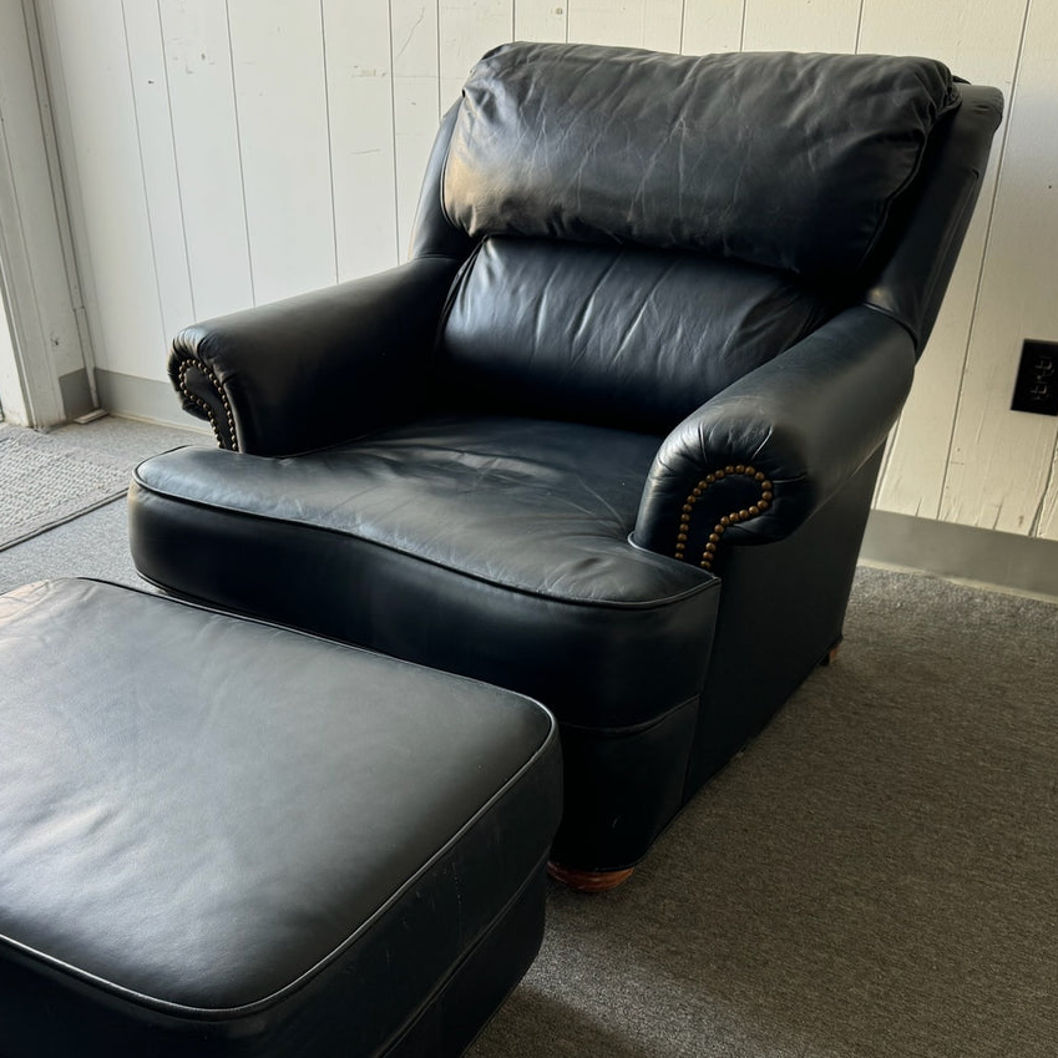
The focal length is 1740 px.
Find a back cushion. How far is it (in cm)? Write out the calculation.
Position in the image: (692, 151)
Edge pixels: (450, 148), (922, 151)
Size in the image = sqrt((922 - 450)^2 + (151 - 148)^2) = 472 px
Actual size ≈ 53.4 cm
Depth = focal length * actual size / size in the image = 1740 * 53.4 / 472 = 196.9 cm
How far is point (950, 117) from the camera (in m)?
1.922
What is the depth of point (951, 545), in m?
2.387
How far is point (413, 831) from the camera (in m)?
1.340
